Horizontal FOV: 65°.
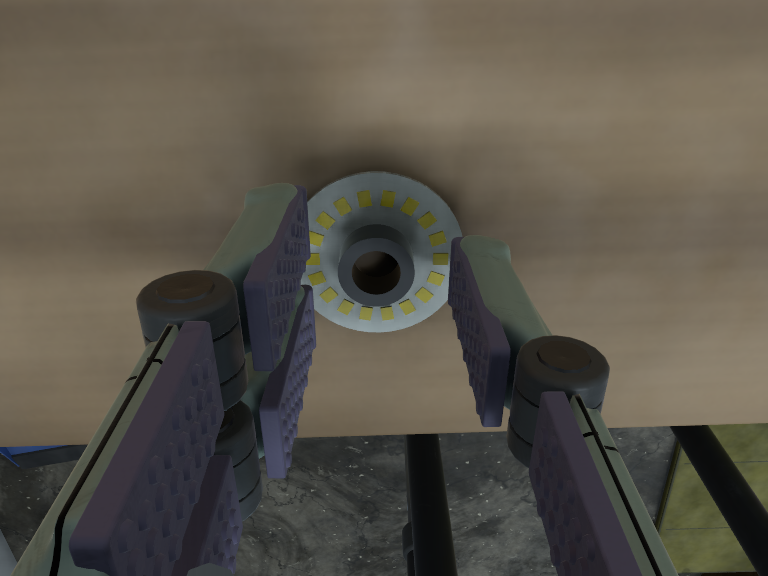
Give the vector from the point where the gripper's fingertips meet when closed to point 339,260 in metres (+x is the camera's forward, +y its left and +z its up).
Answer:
(0.022, 0.011, 0.011)

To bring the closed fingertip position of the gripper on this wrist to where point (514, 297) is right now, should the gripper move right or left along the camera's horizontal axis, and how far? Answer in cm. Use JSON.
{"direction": "right", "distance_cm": 2.6}

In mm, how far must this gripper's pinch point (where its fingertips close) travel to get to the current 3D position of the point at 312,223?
38

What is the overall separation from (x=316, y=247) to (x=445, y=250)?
3.5 cm

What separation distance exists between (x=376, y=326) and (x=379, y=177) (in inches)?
1.76

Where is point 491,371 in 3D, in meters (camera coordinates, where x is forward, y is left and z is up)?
(0.105, -0.019, -0.015)

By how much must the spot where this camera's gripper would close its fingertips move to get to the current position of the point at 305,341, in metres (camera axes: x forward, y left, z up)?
(0.009, 0.018, -0.009)

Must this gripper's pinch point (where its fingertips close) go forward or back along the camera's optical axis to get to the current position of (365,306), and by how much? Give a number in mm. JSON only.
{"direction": "forward", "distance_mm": 38}

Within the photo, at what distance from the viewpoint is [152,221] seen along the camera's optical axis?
160 millimetres

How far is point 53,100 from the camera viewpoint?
145 millimetres

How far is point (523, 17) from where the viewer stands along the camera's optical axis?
0.137 m

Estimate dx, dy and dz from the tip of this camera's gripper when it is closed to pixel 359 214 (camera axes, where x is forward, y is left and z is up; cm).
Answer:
(2.5, 0.6, 2.3)

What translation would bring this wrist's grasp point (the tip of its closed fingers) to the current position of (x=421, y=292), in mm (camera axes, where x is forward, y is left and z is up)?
(35, -11, 3)

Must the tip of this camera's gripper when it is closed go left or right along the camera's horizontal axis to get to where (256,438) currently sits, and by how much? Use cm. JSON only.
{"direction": "left", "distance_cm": 2.5}

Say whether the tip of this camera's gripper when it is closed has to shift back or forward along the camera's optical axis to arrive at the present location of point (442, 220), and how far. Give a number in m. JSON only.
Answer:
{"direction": "forward", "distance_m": 0.026}

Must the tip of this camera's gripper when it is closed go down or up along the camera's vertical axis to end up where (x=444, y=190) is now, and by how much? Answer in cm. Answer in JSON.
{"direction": "up", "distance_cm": 3.0}

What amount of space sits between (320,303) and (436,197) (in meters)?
0.045

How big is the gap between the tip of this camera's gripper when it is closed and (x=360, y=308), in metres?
0.039

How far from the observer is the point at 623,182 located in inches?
6.13

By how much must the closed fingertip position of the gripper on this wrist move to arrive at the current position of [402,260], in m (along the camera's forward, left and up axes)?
(0.021, -0.005, 0.011)
